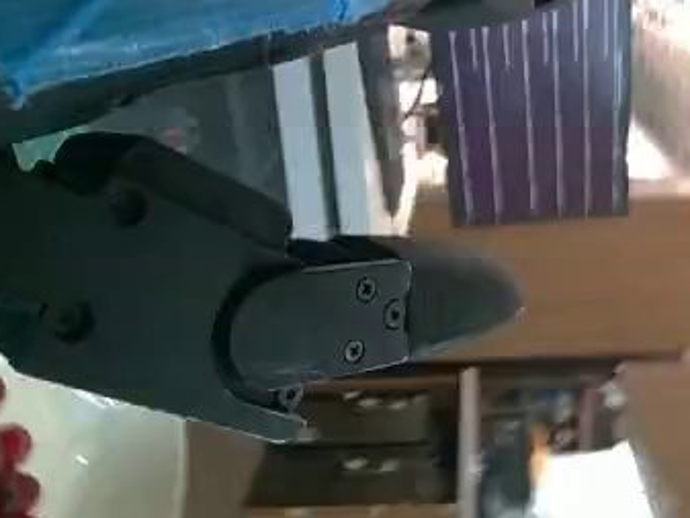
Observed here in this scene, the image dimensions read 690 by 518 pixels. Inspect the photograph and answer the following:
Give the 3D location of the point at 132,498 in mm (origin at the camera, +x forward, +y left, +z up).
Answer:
(447, 110, -125)

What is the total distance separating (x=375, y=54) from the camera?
136.2 cm

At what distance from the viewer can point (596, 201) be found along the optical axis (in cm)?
141.5

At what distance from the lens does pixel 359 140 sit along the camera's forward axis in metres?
1.273

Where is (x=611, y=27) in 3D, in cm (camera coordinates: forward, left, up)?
(125.2, -43.6, 37.9)

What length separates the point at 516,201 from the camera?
1454 millimetres

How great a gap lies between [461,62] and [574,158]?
0.264 meters

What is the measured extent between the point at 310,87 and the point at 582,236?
7.912ft

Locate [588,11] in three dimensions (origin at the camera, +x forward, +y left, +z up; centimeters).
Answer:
(124.7, -39.6, 40.3)

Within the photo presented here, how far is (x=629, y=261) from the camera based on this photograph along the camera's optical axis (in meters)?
3.313

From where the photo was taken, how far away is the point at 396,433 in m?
2.931

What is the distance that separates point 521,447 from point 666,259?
1.050 meters

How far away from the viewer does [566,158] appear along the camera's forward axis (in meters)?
1.387

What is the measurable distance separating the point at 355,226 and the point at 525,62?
0.398 metres

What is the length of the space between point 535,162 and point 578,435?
1.891 metres

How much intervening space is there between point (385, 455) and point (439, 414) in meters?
0.312

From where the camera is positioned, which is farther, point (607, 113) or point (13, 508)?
point (607, 113)

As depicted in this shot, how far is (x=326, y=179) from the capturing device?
1.311m

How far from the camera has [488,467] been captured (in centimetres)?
288.6
